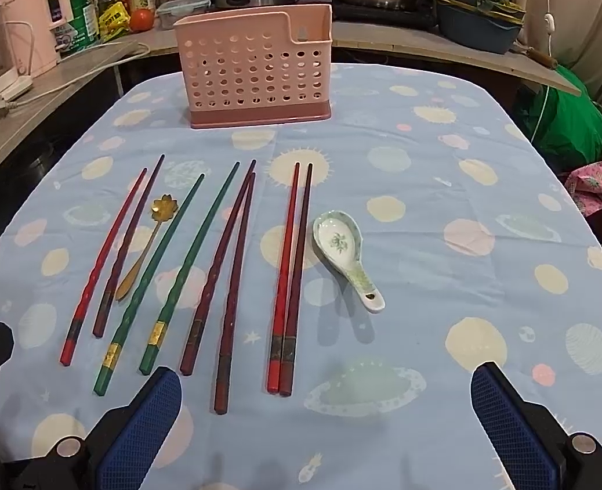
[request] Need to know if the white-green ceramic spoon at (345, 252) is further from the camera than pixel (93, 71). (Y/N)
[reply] N.
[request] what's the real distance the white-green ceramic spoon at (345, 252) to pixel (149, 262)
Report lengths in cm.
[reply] Roughly 16.3 cm.
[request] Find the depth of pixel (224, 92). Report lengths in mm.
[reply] Roughly 415 mm.
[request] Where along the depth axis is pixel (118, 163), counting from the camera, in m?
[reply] Roughly 0.399 m.
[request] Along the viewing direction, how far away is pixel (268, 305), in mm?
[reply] Roughly 253 mm.
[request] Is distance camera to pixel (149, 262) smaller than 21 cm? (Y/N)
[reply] N.
